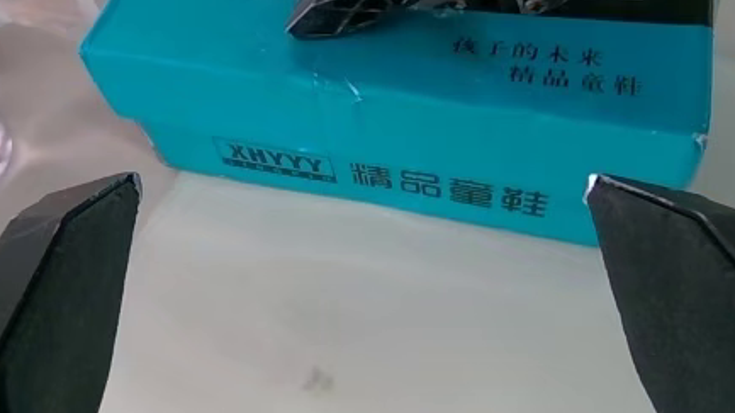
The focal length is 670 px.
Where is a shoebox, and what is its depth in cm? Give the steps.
Location: (279, 26)
Opposite edges: (100, 16), (712, 71)
Size in pixels = sqrt((712 - 100)^2 + (71 - 16)^2) = 614 px
True size ≈ 22.2 cm
Depth = focal length * true size / size in pixels = 670 * 22.2 / 614 = 24.2 cm
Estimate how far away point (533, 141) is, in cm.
21.5
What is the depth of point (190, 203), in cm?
31.3
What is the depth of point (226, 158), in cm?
29.8
